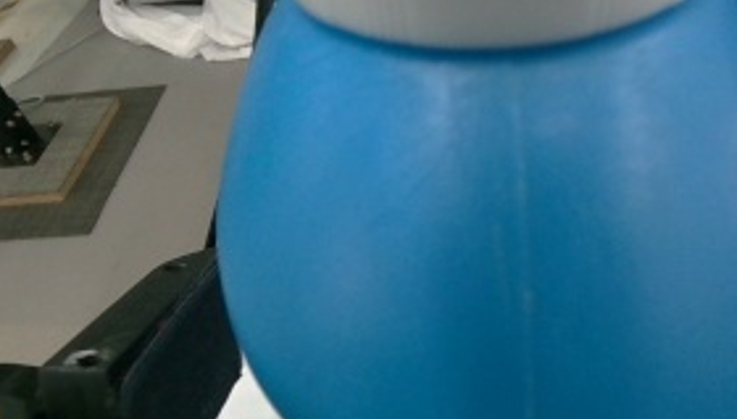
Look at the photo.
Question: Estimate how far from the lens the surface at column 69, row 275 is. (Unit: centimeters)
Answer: Maybe 124.3 cm.

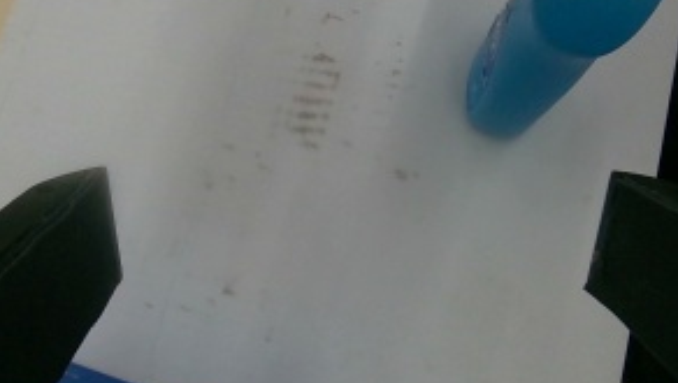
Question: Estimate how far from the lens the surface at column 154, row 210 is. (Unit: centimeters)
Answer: Maybe 35.9 cm.

